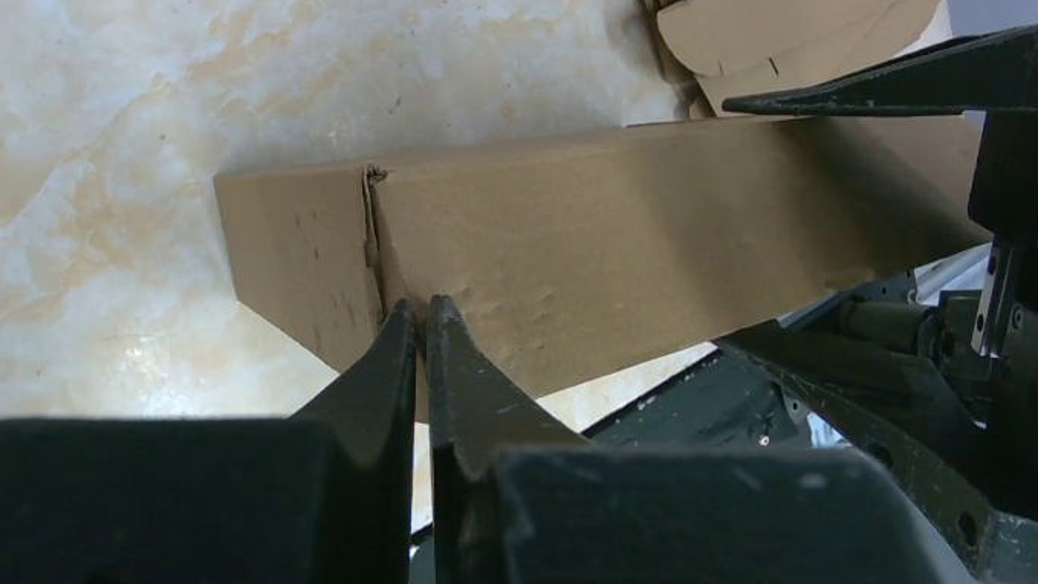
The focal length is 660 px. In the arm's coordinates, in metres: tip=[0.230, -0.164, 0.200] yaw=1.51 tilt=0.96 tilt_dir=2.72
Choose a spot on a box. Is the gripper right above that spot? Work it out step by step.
Box: at (618, 242)
Going straight down, the gripper lands at: (246, 266)
Gap right in the picture: about 0.056 m
Gap up in the picture: about 0.015 m
Picture right, in the arm's axes = (cos(yaw), sin(yaw)) = (cos(1.51), sin(1.51)) = (0.061, 0.998)
Picture up, in the arm's axes = (-sin(yaw), cos(yaw)) = (-0.998, 0.061)
Move = gap right * picture right + gap up * picture up = 0.056 * (0.061, 0.998) + 0.015 * (-0.998, 0.061) = (-0.012, 0.057) m
Goal = tip + move = (0.230, -0.164) + (-0.012, 0.057) = (0.218, -0.107) m
Distance to move = sqrt((-0.012)^2 + 0.057^2) = 0.058 m
Lined up (within 0.02 m)? 0.058 >= 0.02, so no
